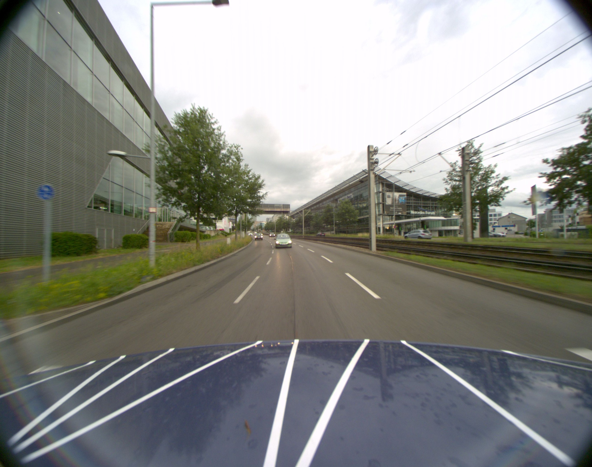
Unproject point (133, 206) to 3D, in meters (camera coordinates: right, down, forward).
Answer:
(-20.13, -3.66, 25.58)

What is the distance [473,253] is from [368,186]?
7.43m

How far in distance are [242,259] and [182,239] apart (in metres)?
17.9

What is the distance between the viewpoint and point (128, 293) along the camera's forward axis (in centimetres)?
600

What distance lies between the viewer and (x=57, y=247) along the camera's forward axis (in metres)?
11.8

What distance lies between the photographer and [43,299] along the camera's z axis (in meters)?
5.12

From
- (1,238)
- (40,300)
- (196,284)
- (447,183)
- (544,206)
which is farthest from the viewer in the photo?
(447,183)

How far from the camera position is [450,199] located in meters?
27.5

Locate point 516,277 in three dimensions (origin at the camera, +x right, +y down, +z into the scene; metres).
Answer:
(6.54, 1.24, 6.19)

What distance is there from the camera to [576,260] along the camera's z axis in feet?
26.5

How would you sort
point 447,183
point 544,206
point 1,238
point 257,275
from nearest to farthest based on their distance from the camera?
point 257,275, point 1,238, point 544,206, point 447,183

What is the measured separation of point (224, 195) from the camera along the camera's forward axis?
14115 mm

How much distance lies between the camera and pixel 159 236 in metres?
27.2

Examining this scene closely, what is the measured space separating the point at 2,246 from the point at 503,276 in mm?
22738

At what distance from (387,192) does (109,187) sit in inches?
2683

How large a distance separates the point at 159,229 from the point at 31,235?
1615 centimetres

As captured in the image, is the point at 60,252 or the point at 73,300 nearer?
the point at 73,300

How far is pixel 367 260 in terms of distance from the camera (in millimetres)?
11495

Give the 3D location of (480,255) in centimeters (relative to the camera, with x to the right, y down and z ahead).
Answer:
(989, 108, 1124)

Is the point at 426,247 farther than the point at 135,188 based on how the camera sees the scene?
No

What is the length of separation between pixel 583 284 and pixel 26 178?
25.5 meters

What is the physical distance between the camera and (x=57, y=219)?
14625mm

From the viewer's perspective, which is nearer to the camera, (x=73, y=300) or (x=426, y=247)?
(x=73, y=300)
